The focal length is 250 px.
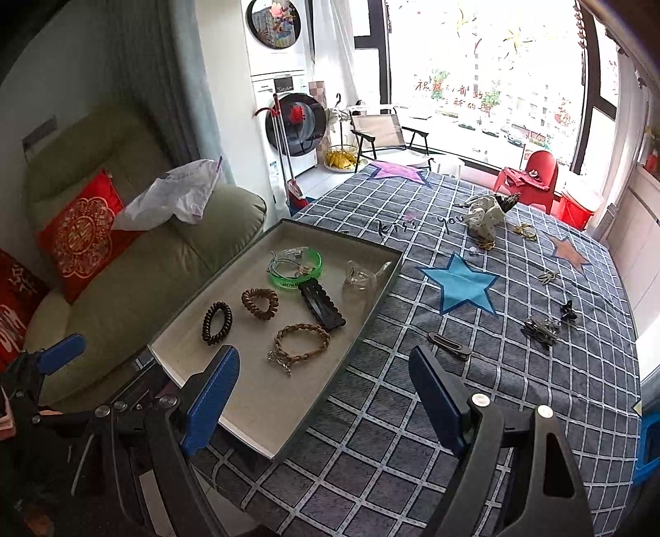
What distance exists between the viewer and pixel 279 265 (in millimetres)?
360

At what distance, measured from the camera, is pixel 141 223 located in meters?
0.628

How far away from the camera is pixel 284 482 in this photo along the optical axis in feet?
0.580

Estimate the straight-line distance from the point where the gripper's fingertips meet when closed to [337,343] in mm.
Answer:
153

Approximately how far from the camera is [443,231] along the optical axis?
1.354 ft

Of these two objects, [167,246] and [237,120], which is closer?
[167,246]

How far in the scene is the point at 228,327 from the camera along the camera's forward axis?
29.6 centimetres

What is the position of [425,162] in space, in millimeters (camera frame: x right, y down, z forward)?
(666, -782, 1428)

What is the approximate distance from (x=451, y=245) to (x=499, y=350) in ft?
0.663

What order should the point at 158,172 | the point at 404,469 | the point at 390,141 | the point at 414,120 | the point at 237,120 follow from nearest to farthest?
the point at 404,469 < the point at 158,172 < the point at 237,120 < the point at 390,141 < the point at 414,120

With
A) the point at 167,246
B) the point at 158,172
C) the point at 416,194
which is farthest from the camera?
the point at 158,172

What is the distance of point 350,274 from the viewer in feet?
1.032

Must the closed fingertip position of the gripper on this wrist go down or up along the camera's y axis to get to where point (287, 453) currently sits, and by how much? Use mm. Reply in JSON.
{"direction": "down", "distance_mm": 117}

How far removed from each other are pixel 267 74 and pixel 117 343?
1681mm

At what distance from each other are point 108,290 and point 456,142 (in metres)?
2.412

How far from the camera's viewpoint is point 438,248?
380 mm

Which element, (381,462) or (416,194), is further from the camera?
(416,194)

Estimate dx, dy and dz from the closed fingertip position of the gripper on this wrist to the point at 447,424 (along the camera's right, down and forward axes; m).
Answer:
(0.041, 0.011, -0.061)

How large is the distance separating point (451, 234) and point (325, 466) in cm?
40.2

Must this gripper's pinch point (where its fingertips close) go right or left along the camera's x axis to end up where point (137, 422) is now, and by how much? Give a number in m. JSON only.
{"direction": "left", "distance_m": 0.067}

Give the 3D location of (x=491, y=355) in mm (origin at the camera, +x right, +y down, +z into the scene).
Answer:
(199, 87, 243)

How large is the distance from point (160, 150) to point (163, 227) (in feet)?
1.624

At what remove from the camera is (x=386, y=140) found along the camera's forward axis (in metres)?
1.552

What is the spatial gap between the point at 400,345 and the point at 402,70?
2.279 m

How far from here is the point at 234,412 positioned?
228mm

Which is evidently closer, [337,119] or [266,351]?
[266,351]

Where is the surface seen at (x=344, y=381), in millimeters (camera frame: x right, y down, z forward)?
(23, 103, 250)
